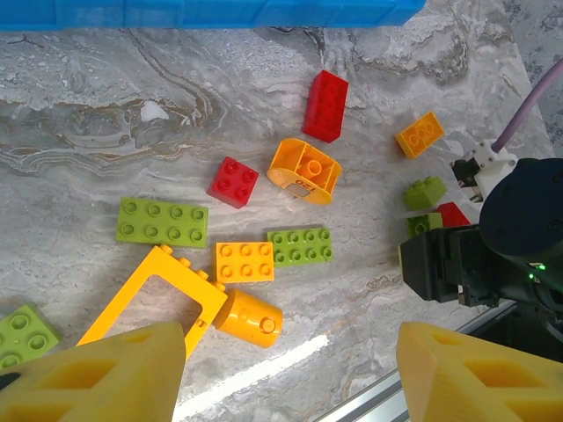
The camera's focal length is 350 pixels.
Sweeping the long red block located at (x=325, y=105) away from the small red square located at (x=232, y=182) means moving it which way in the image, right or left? right
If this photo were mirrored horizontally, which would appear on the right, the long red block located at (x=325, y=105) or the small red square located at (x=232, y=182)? the small red square
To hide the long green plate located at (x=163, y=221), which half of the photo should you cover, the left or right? left
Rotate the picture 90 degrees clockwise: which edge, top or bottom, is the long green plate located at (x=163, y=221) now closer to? top
